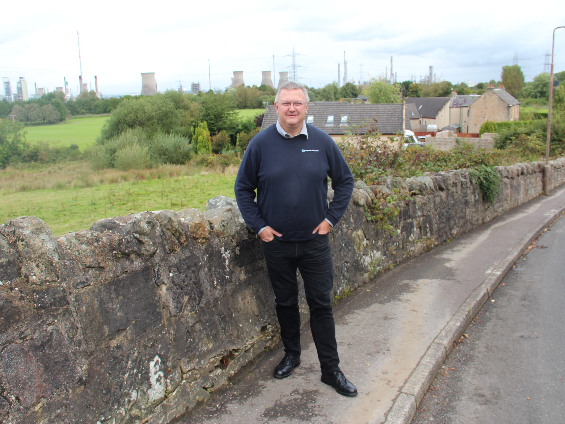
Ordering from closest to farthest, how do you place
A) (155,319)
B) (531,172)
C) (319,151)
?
(155,319) → (319,151) → (531,172)

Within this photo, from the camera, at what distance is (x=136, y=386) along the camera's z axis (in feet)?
9.06

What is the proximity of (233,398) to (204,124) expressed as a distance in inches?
2072

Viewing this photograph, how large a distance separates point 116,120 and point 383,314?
5231cm

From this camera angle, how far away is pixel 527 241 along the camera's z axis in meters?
9.39

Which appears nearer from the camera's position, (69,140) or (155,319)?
(155,319)

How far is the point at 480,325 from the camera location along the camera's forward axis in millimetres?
5305

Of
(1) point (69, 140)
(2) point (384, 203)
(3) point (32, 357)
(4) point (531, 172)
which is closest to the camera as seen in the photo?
(3) point (32, 357)

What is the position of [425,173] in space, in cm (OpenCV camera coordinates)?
(282, -76, 898)

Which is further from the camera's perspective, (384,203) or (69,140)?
(69,140)

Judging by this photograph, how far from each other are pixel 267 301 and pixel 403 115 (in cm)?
4539

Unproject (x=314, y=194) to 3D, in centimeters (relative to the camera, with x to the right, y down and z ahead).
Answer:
(24, -13, 337)

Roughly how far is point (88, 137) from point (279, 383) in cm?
7431

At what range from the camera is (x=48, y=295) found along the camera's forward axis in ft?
7.53

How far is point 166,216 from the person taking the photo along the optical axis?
3.00 meters

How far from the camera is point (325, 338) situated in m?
3.48

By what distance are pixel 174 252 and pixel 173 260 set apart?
0.19 ft

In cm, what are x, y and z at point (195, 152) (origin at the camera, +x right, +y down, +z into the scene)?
(-923, -639, 4816)

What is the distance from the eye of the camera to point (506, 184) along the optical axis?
1296cm

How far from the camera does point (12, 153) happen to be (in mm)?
46628

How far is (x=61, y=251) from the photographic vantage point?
2.39 metres

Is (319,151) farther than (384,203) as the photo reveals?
No

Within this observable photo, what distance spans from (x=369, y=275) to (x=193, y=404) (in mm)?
3599
